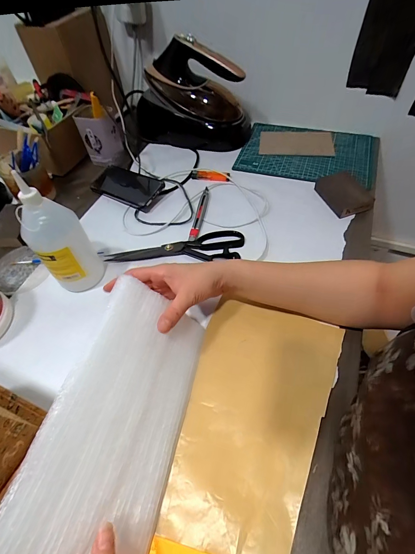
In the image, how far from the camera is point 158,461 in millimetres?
308

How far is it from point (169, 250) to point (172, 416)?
271 mm

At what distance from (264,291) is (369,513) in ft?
0.80

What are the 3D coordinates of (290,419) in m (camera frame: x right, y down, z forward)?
(0.101, 0.172, 0.344)

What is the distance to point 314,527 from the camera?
0.938 feet

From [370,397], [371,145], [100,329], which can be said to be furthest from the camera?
[371,145]

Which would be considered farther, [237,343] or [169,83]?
[169,83]

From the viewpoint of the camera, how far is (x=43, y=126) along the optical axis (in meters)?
0.57

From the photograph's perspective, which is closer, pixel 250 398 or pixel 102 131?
pixel 250 398

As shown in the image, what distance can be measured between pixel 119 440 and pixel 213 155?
642mm

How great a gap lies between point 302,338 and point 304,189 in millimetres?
338

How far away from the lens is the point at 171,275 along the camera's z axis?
369 millimetres

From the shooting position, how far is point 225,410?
13.97 inches

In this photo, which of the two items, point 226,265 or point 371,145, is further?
point 371,145

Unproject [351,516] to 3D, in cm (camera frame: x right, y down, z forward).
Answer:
(12.2, 20.1, 24.0)

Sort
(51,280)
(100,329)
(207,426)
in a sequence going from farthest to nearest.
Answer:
(51,280)
(207,426)
(100,329)

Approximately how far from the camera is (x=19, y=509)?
0.22 m

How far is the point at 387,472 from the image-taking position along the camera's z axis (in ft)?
0.68

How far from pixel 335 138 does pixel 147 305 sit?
2.082ft

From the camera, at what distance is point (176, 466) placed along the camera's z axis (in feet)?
1.06

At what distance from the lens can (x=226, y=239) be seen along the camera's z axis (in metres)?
0.52

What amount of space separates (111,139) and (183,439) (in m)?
0.61

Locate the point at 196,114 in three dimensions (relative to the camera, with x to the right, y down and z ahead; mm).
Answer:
(-26, -375, 656)
